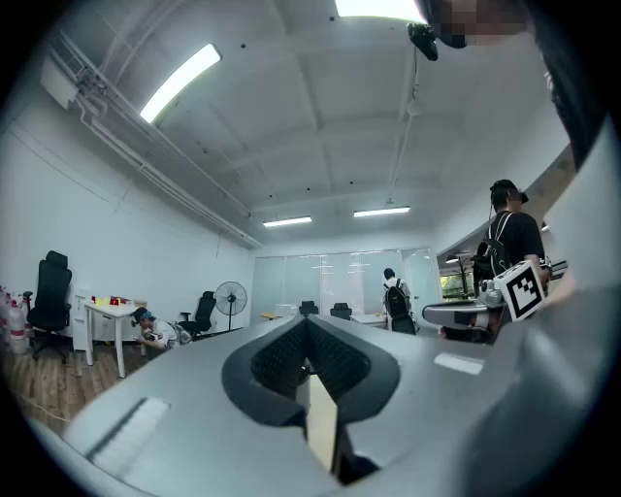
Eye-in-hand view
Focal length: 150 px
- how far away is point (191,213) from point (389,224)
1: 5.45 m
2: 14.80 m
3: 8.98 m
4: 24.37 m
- 1
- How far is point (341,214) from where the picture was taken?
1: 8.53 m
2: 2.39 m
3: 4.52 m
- 3
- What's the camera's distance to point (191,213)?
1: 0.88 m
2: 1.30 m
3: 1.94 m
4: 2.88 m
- 4
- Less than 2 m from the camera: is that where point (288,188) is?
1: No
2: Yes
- 1
